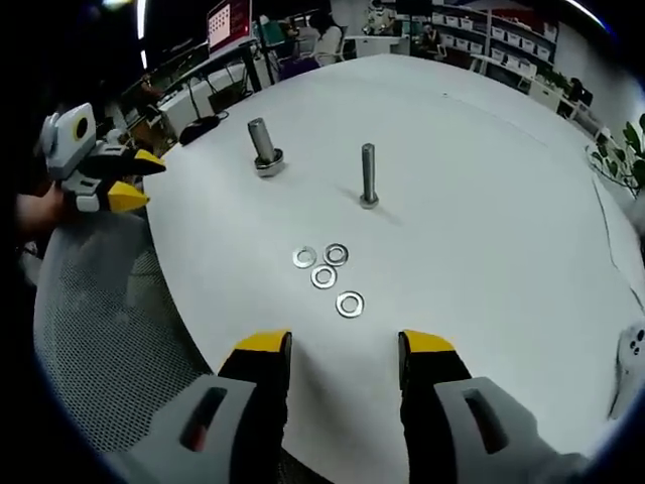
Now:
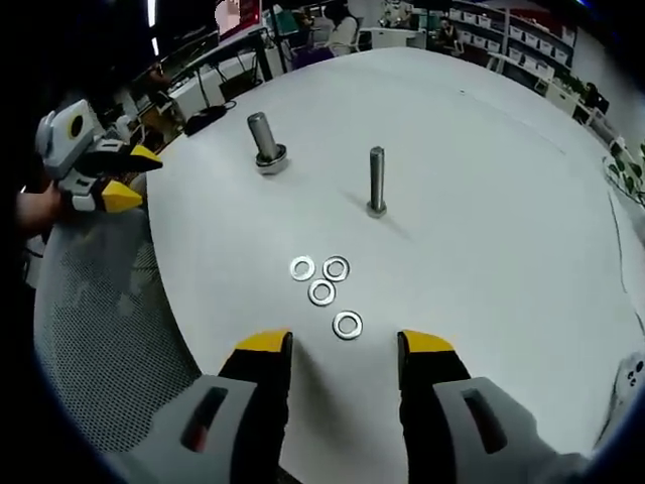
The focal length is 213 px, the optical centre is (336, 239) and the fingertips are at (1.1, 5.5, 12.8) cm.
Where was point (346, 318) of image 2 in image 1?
[348, 298]
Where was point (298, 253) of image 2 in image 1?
[299, 244]
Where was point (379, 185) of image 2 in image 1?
[371, 178]
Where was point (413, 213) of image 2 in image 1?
[404, 203]
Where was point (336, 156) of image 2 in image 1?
[329, 157]
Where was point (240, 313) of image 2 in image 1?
[245, 304]
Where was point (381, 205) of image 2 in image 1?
[373, 196]
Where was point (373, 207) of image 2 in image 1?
[366, 199]
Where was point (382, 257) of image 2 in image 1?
[377, 243]
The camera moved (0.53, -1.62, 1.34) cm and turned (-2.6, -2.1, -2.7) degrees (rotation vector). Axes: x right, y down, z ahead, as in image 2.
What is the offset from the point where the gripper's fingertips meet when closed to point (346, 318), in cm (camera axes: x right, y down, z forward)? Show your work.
Same point in image 1: (348, 298)
Lens distortion: too large to triangulate
Estimated depth ≈ 13.4 cm
Right of the camera ≈ 0.6 cm
Down from the camera ≈ 5.2 cm
From the fingertips = (right, down, depth) - fingertips = (0.6, 5.2, 13.4) - (1.1, 5.5, 12.8) = (-0.5, -0.3, 0.6) cm
Between the fingers? maybe
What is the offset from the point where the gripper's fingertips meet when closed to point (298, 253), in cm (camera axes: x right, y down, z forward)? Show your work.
Same point in image 1: (299, 244)
Lens distortion: small
Without the rotation = (299, 244) rotated by (2.6, 2.1, 2.7) degrees = (307, 233)
Parallax in y = 233 - 253 = -20 px
Pixels from centre = 233 - 239 = -6 px
Depth = (focal length * move down - pixels from centre * move ahead) / parallax = (213 * (-1.62) - (-6) * 1.34) / (-20) = (-345.06 - (-8.04)) / (-20) = -337.02 / (-20) = 16.9 cm
Right of the camera = (x - centre x) * depth / focal length = (298 - 336) * 16.9 / 213 = -3.0 cm
Down from the camera = (y - centre y) * depth / focal length = (253 - 239) * 16.9 / 213 = 1.1 cm
From the fingertips = (right, down, depth) - fingertips = (-3.0, 1.1, 16.9) - (1.1, 5.5, 12.8) = (-4.1, -4.4, 4.1) cm
Between the fingers? no
